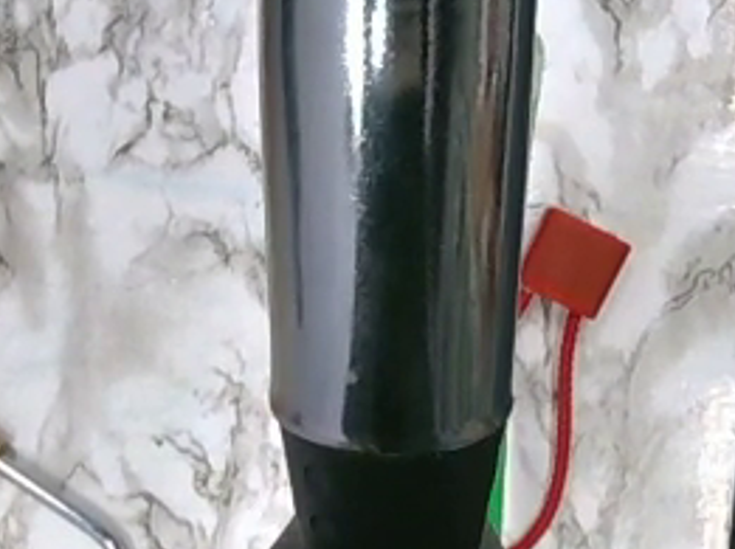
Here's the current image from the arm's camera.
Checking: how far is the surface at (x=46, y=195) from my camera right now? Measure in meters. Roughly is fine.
~0.43 meters
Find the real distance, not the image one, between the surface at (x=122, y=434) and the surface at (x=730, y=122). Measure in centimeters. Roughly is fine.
~26 centimeters
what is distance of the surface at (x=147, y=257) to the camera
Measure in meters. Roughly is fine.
~0.43 meters
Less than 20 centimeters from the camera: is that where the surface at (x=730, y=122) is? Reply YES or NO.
NO
